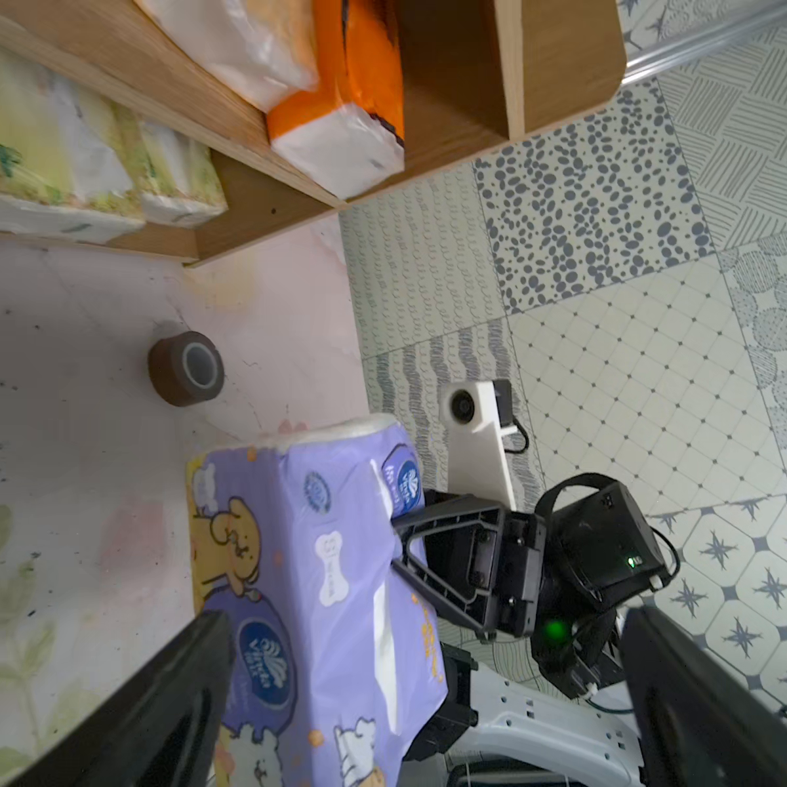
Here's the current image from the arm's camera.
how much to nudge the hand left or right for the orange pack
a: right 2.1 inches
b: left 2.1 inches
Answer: b
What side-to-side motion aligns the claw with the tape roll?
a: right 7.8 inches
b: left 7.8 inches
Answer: b
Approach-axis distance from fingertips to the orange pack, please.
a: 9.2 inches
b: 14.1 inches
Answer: a
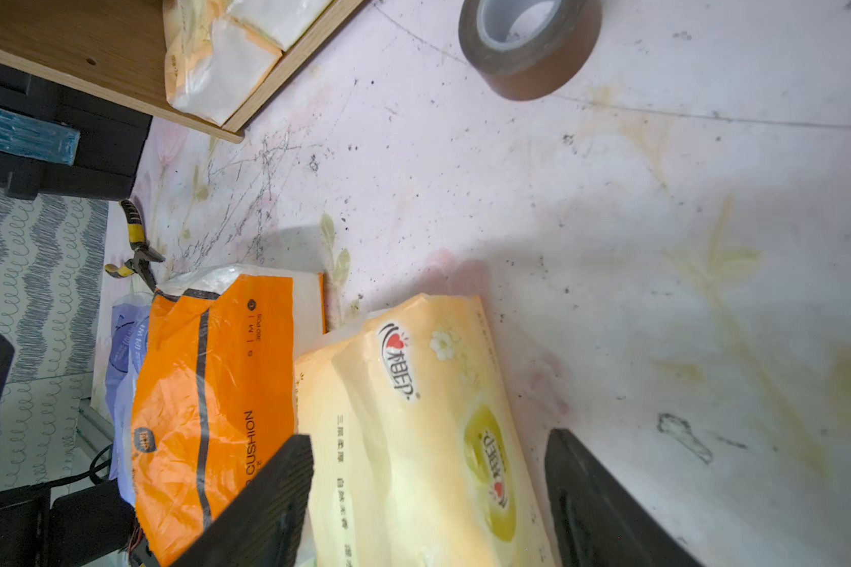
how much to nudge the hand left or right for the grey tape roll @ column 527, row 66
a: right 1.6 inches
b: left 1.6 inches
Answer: a
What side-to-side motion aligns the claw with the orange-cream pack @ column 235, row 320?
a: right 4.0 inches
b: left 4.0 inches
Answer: b
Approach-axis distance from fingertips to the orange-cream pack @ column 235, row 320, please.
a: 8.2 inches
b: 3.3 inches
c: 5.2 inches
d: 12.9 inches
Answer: b
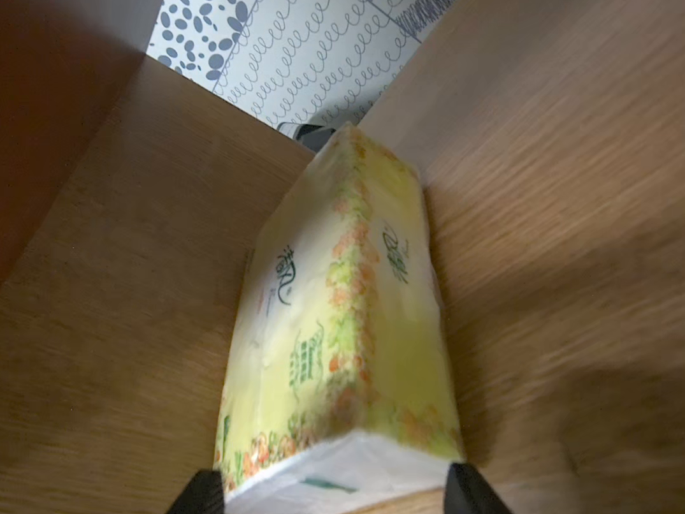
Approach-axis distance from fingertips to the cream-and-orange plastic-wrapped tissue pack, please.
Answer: 0.5 inches
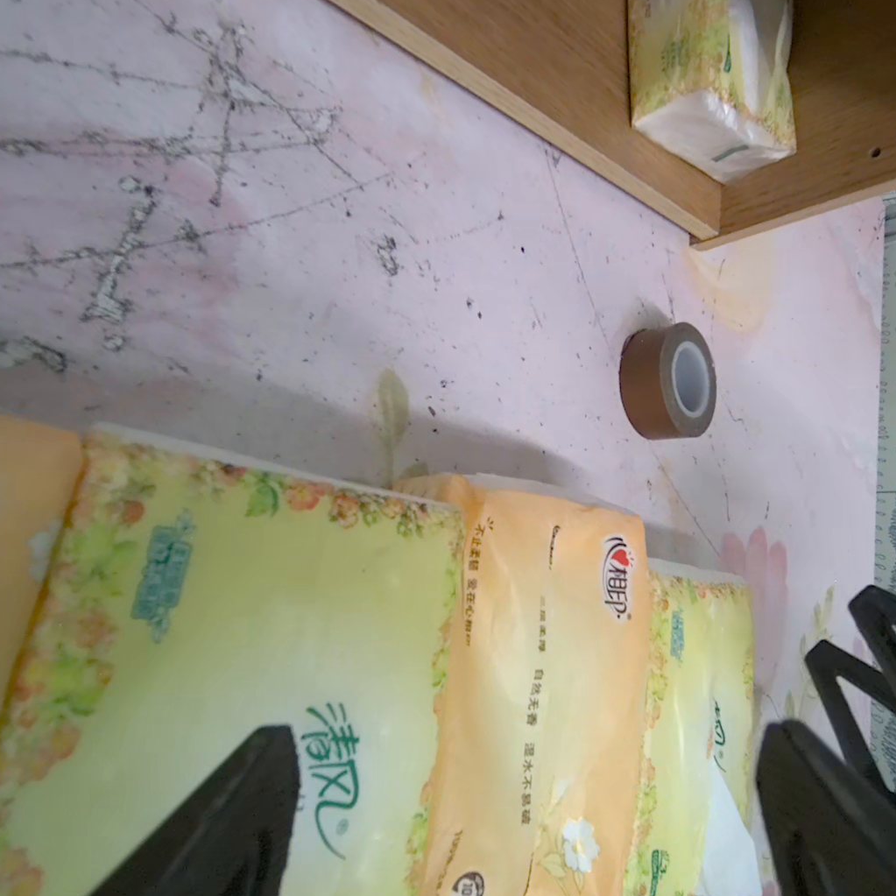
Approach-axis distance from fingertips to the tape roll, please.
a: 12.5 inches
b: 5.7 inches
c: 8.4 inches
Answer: c
